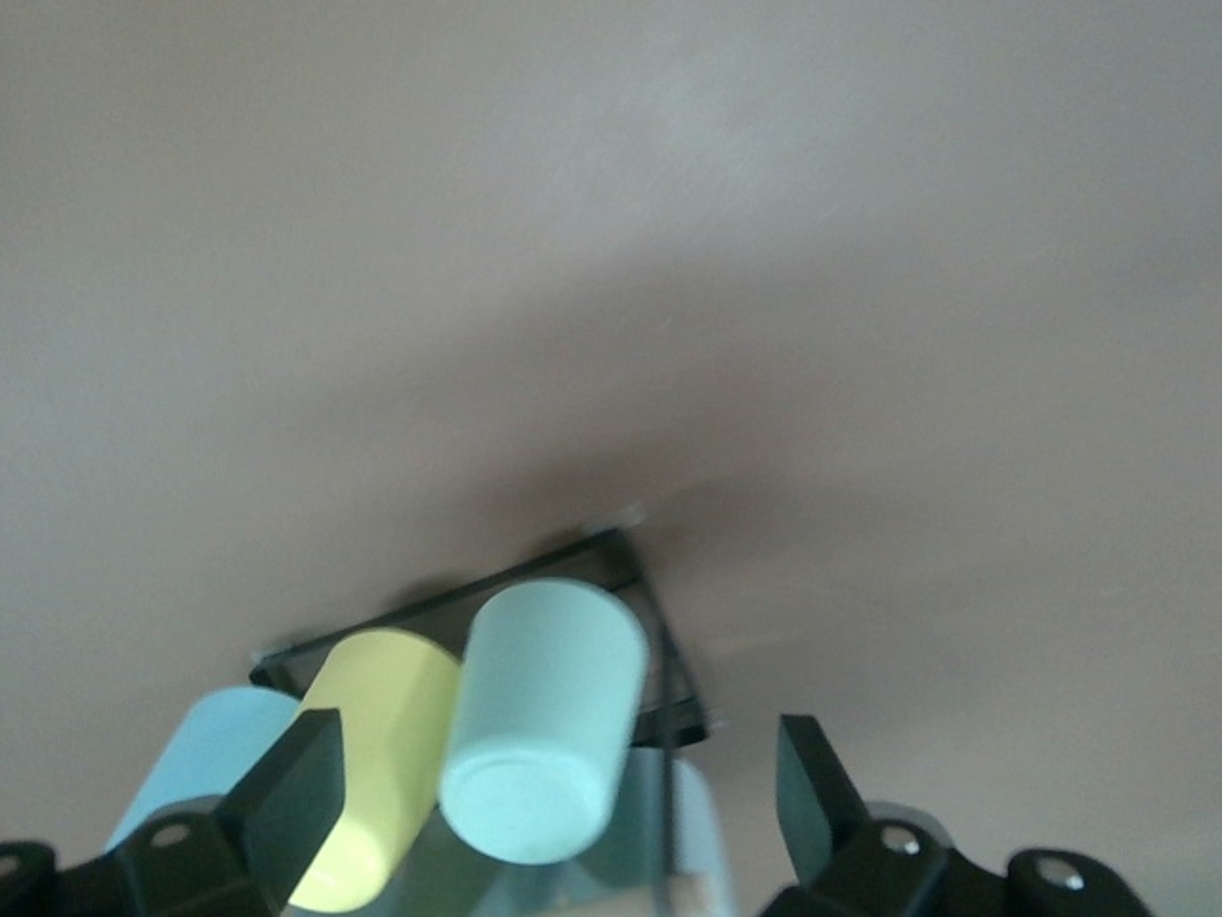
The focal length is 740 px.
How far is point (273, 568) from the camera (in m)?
0.404
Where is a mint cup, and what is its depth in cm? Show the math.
Location: (545, 726)
Edge pixels: (508, 862), (574, 581)
Size in pixels = √((574 - 508)² + (862 - 581)²) = 289 px
True size ≈ 10.3 cm
Depth = focal length · true size / size in pixels = 740 · 10.3 / 289 = 26.4 cm
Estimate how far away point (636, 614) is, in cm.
39.9
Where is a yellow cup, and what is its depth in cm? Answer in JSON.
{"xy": [382, 738], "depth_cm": 27.8}
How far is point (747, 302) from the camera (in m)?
0.350
